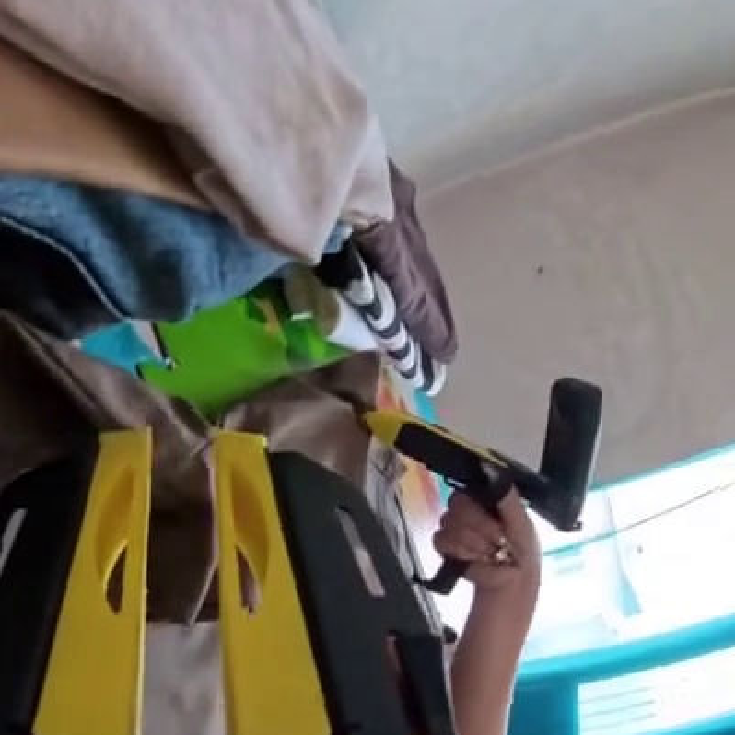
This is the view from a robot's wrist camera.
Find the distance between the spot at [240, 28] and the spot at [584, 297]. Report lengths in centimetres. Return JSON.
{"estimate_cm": 184.3}
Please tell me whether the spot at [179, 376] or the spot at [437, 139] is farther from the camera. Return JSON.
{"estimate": "spot at [437, 139]"}
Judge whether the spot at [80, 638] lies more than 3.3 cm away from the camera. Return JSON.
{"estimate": true}
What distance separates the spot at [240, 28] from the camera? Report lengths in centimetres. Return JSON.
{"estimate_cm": 18.8}
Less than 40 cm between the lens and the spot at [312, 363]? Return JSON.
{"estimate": false}
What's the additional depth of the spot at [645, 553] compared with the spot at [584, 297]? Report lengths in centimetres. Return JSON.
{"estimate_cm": 37.1}
